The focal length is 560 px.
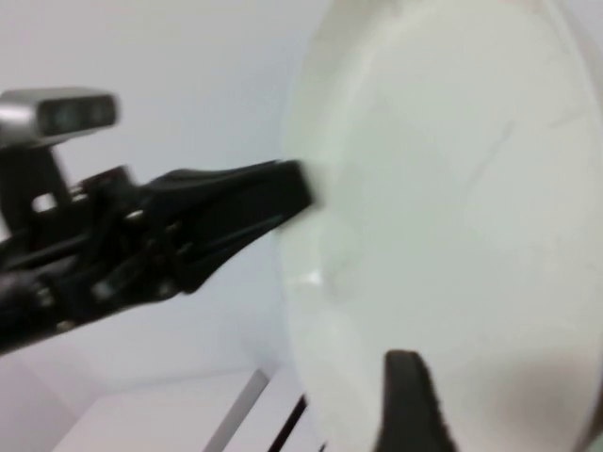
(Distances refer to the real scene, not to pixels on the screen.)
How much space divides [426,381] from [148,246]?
17.3 centimetres

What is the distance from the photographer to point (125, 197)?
238mm

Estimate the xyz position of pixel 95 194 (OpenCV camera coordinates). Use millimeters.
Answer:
(-81, -16, 233)

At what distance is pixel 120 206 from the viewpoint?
234mm

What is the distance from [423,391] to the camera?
0.095 m

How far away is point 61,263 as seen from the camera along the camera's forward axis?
24.5cm

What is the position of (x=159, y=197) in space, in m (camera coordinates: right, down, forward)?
(-0.057, -0.015, 0.243)

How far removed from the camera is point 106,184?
23.8 centimetres

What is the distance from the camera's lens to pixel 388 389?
0.315ft

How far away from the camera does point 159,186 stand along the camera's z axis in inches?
9.75

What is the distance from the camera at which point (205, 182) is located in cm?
25.4

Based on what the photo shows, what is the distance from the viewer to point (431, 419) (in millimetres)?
86

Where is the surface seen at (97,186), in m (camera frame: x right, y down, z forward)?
(-0.081, -0.019, 0.236)
